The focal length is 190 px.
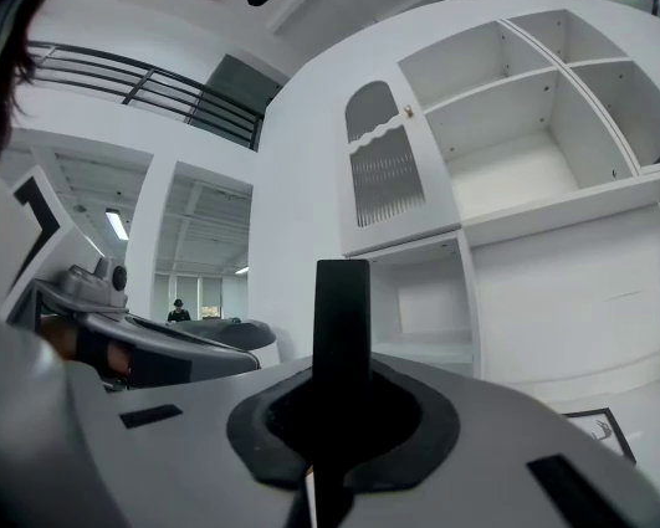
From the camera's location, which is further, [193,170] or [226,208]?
[226,208]

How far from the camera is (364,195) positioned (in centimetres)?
46.7

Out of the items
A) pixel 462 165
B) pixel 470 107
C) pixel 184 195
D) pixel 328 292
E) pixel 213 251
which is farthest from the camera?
pixel 213 251

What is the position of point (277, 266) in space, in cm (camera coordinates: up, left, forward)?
(-1.7, 35.7, 127.7)

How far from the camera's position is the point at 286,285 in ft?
3.860

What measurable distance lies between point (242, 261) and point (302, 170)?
441.2 centimetres

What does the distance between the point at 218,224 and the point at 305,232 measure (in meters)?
2.450

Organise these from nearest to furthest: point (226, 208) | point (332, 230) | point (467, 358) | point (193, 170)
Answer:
1. point (467, 358)
2. point (332, 230)
3. point (193, 170)
4. point (226, 208)

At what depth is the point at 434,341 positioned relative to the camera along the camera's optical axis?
429mm

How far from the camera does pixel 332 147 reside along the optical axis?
1.003m

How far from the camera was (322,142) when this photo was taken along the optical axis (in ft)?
3.544

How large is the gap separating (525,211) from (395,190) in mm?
274

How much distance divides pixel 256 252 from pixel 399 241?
4.596 ft

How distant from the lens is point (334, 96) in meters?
1.071

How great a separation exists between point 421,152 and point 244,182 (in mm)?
1868

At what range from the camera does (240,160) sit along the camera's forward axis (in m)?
1.766

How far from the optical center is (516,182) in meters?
0.374

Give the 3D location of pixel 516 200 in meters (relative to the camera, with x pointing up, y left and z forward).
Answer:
(0.186, -0.539, 0.378)

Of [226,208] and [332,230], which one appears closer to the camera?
[332,230]

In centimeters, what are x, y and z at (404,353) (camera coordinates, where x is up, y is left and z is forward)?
(-20.1, -16.2, 37.5)

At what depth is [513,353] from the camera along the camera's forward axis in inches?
14.03

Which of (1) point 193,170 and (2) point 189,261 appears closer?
(1) point 193,170

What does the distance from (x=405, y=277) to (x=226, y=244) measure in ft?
12.785
